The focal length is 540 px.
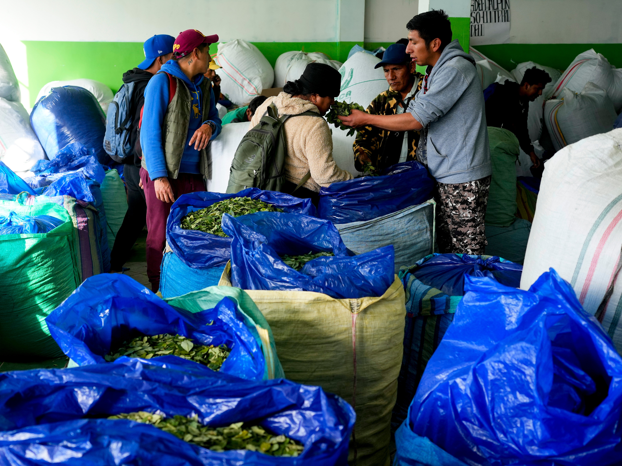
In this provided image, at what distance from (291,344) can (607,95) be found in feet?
13.8

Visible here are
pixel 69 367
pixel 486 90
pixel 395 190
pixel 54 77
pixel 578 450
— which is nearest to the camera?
pixel 578 450

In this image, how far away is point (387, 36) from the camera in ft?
19.3

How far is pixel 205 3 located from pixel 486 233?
12.8 feet

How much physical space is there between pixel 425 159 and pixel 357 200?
416 millimetres

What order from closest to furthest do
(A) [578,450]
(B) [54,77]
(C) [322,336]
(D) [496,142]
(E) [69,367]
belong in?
1. (A) [578,450]
2. (E) [69,367]
3. (C) [322,336]
4. (D) [496,142]
5. (B) [54,77]

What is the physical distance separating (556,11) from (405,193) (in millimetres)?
4655

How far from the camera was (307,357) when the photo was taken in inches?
54.3

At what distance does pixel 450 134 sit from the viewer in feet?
7.68

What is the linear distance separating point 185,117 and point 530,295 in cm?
197

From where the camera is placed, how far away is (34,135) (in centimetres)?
395

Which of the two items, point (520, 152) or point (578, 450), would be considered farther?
point (520, 152)

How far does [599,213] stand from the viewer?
4.13 feet

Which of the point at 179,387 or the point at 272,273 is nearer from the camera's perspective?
the point at 179,387

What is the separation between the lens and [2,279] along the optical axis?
2.25m

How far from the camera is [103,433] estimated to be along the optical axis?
0.81 m

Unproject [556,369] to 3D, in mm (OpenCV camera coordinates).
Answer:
(459, 256, 994)

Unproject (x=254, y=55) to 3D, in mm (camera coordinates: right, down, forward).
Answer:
(-554, -1750, 5316)

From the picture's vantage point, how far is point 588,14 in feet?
19.2

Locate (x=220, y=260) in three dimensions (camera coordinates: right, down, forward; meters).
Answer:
(-0.32, 0.10, 1.89)

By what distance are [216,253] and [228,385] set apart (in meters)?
1.03

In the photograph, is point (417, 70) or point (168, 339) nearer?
point (168, 339)

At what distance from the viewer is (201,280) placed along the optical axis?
1938 mm
